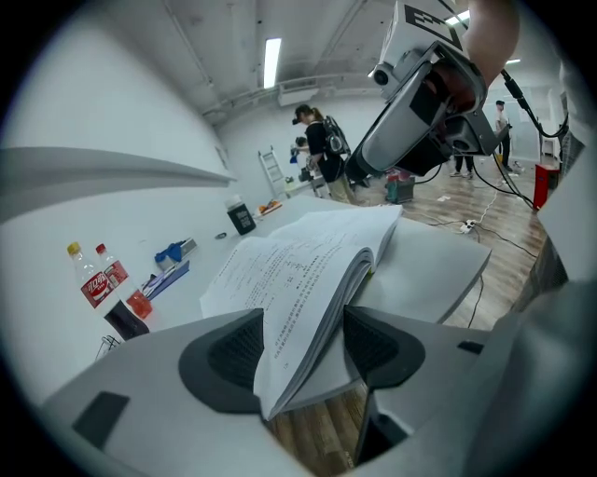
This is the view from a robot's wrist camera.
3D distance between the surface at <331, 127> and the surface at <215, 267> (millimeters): 1524
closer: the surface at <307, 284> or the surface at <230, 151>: surface at <307, 284>
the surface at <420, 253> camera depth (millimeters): 147
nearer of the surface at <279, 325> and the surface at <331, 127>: surface at <279, 325>
